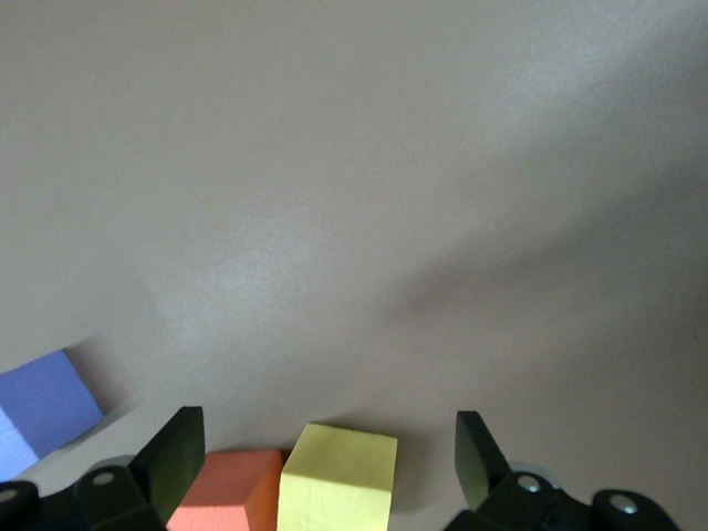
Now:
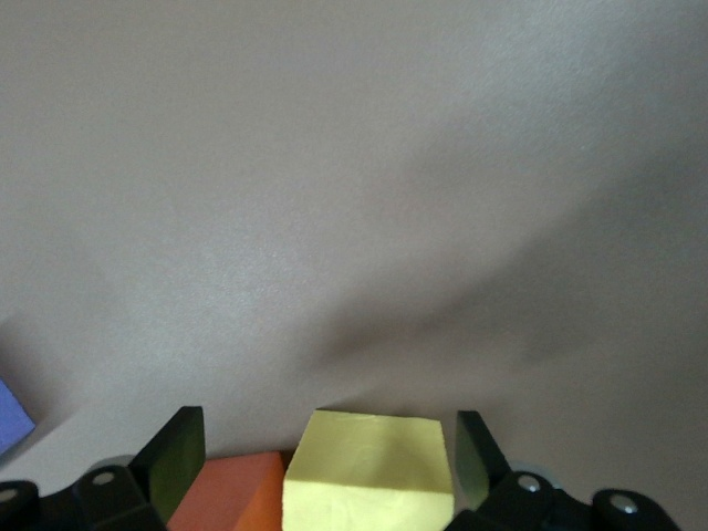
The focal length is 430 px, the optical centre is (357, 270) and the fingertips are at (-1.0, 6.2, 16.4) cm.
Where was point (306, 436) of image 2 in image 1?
[300, 442]
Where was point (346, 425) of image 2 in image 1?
[329, 436]
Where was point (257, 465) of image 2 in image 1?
[262, 460]
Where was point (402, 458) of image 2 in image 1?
[365, 465]
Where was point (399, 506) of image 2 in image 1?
[360, 499]
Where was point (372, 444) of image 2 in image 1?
[346, 451]
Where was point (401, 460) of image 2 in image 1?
[365, 466]
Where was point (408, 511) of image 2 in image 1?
[365, 504]
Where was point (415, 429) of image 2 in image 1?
[378, 443]
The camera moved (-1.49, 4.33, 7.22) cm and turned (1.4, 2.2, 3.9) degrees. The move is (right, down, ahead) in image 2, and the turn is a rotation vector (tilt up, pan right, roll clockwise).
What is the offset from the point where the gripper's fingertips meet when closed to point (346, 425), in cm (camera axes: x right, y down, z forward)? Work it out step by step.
Match in image 1: (329, 436)
Lens distortion: small
With the camera's turn undone = (329, 436) rotated by (-1.4, -2.2, -3.9) degrees = (324, 451)
Disparity in y = 451 − 425 = 26 px
Pixels from centre = 451 − 270 = 181 px
Depth = (focal length × move down − pixels from centre × move ahead) / disparity = (430 × 4.33 − 181 × 7.22) / 26 = (1861.9 − 1306.82) / 26 = 555.08 / 26 = 21.3 cm
Right of the camera = (x − centre x) × depth / focal length = (346 − 357) × 21.3 / 430 = -0.5 cm
Down from the camera = (y − centre y) × depth / focal length = (425 − 270) × 21.3 / 430 = 7.7 cm
Offset = (right, down, depth) − fingertips = (-0.5, 7.7, 21.3) − (-1.0, 6.2, 16.4) = (0.5, 1.5, 4.9) cm
Between the fingers? no
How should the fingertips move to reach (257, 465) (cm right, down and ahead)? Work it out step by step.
Match in image 1: (262, 460)
Lens distortion: small
With the camera's turn undone = (262, 460) rotated by (-1.4, -2.2, -3.9) degrees = (257, 481)
Disparity in y = 481 − 465 = 16 px
Pixels from centre = 481 − 270 = 211 px
Depth = (focal length × move down − pixels from centre × move ahead) / disparity = (430 × 4.33 − 211 × 7.22) / 16 = (1861.9 − 1523.42) / 16 = 338.48 / 16 = 21.2 cm
Right of the camera = (x − centre x) × depth / focal length = (257 − 357) × 21.2 / 430 = -4.9 cm
Down from the camera = (y − centre y) × depth / focal length = (465 − 270) × 21.2 / 430 = 9.6 cm
Offset = (right, down, depth) − fingertips = (-4.9, 9.6, 21.2) − (-1.0, 6.2, 16.4) = (-3.9, 3.4, 4.8) cm
Between the fingers? no
